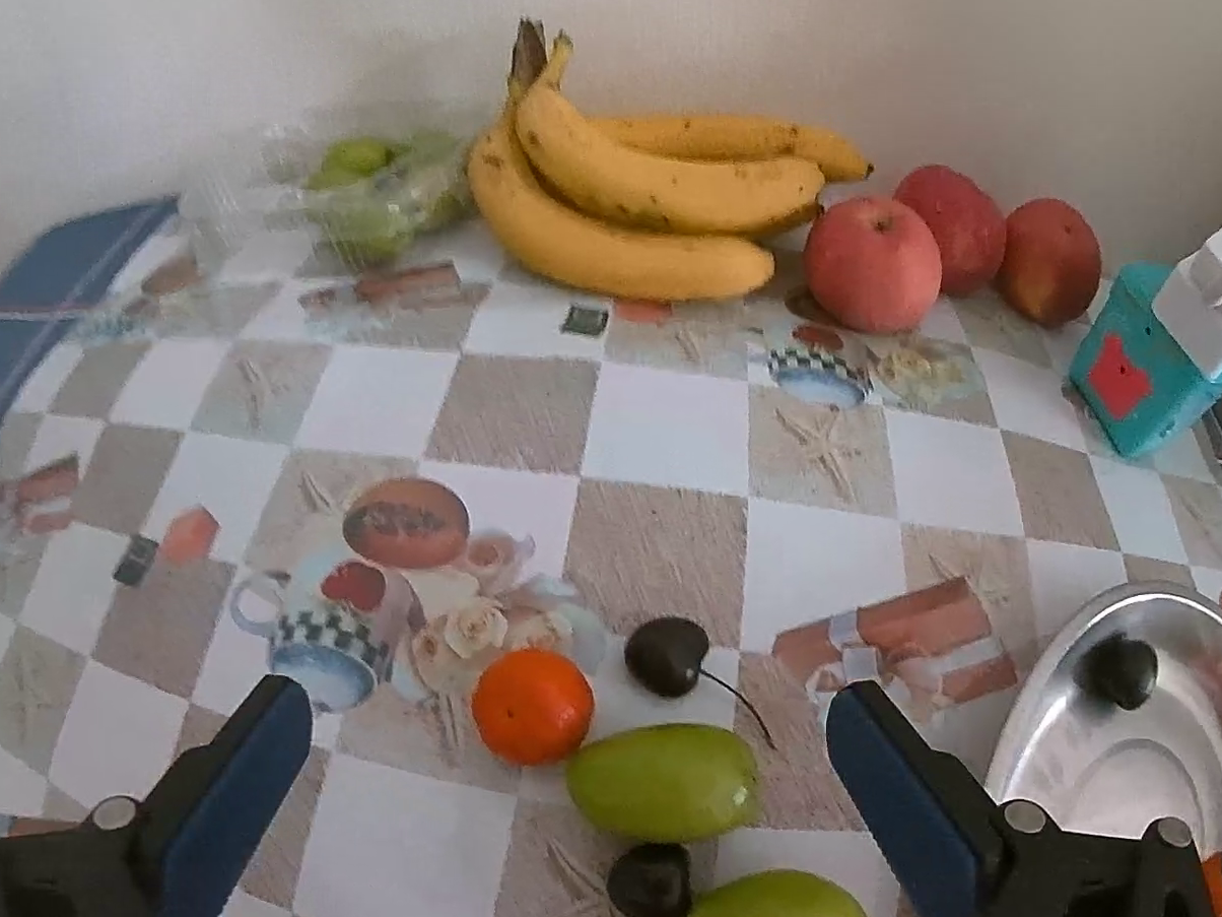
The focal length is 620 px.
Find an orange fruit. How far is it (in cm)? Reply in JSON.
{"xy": [531, 705], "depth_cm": 17.4}
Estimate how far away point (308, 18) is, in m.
0.314
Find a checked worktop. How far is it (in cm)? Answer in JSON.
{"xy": [656, 434], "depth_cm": 25.6}
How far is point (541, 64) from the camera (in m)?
0.280
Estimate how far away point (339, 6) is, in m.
0.306
